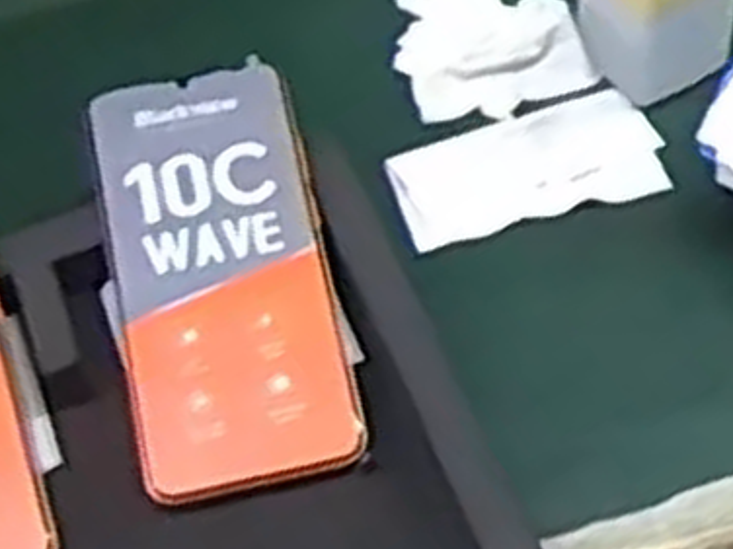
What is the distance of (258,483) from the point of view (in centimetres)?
52.9

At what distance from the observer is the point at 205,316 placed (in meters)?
0.553

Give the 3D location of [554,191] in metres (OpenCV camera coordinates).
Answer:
(0.076, -0.034, 0.619)

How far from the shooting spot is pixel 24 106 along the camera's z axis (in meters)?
0.702

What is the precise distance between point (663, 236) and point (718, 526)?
13.0cm

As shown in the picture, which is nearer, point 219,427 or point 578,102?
point 219,427

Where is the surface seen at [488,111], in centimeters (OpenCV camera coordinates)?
(5.1, -6.8, 64.4)

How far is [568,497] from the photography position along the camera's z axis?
1.745ft

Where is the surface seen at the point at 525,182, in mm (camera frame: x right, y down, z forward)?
(65, -38, 623)

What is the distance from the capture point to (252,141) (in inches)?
23.04

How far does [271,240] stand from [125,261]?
0.174 feet

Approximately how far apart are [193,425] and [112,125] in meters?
0.124

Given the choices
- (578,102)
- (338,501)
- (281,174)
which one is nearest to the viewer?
(338,501)

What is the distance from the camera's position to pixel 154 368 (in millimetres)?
547

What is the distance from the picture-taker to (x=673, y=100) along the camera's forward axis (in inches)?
25.18

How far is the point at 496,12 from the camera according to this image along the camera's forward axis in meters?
0.668

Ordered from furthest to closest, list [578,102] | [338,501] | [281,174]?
[578,102] > [281,174] > [338,501]

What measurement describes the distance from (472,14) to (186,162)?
0.526 ft

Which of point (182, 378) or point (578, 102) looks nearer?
point (182, 378)

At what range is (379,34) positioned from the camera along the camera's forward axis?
67.5cm

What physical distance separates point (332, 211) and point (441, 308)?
0.058 meters

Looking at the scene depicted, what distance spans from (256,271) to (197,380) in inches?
1.79

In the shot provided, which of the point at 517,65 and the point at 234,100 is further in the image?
the point at 517,65
